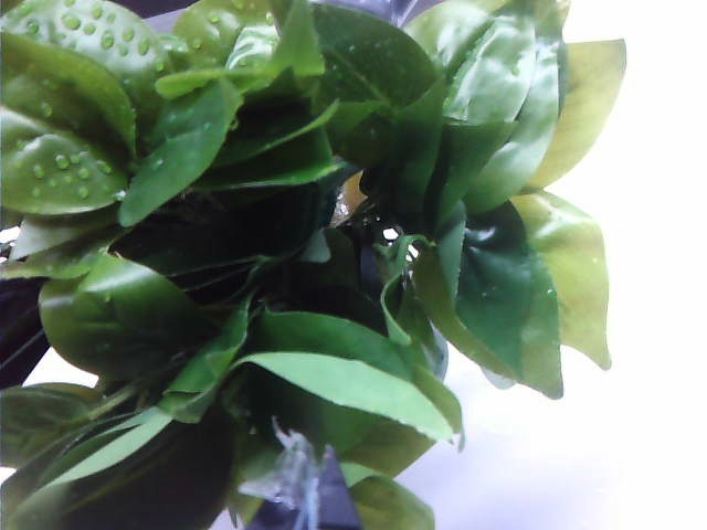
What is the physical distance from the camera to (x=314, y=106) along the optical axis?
131mm

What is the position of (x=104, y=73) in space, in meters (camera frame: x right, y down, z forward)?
(-0.074, -0.055, 0.144)

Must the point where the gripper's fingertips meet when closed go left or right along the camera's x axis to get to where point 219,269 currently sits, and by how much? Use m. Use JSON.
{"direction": "left", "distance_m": 0.034}

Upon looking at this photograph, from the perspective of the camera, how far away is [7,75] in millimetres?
139

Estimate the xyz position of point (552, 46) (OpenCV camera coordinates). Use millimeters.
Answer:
(62, -71, 163)

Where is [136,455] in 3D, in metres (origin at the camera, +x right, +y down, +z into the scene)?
(-0.061, 0.051, 0.136)

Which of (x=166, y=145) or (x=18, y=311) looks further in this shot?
(x=18, y=311)

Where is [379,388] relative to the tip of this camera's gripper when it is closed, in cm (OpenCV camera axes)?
(1.3, -0.8, 2.6)

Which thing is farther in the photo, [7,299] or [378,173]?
[7,299]

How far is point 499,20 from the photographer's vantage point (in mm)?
168

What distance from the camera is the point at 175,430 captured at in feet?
0.458

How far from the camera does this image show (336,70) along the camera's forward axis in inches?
6.30

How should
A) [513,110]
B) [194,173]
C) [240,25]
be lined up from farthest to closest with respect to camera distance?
[240,25]
[513,110]
[194,173]

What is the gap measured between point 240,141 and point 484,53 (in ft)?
0.293

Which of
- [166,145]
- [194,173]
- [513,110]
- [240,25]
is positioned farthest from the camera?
[240,25]

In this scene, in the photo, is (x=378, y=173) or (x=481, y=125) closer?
(x=481, y=125)

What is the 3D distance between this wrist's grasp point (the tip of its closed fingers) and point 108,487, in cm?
7.5

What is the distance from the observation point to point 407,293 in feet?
0.528

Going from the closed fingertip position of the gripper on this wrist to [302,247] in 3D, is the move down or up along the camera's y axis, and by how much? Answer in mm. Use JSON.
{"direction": "up", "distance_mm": 43}

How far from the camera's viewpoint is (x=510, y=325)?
0.540 feet

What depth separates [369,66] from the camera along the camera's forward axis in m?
0.161

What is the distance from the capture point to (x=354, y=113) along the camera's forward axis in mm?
161

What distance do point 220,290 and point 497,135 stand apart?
0.096 metres

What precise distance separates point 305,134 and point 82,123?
0.236 feet

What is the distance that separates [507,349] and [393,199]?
0.063 meters

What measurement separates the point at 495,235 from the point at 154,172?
0.109 meters

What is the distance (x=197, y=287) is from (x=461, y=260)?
0.279 ft
